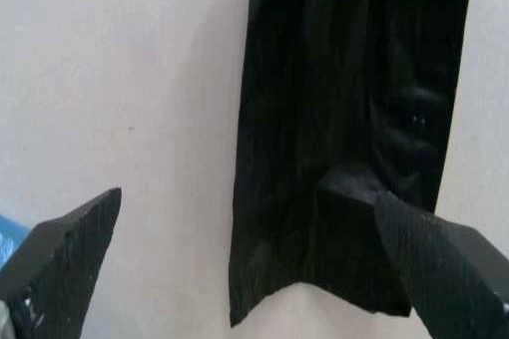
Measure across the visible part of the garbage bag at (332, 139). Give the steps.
Real size ≈ 25.5 cm
Opposite edges: (237, 132), (445, 149)
Apparent size = √((445 - 237)² + (149 - 132)²) = 209 px
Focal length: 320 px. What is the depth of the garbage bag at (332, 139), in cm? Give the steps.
Distance = focal length · real size / apparent size = 320 · 25.5 / 209 = 39.0 cm
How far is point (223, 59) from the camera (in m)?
0.44
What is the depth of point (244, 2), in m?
0.43
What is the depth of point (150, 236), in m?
0.49
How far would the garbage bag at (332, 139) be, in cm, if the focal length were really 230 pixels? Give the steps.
Distance = focal length · real size / apparent size = 230 · 25.5 / 209 = 28.1 cm
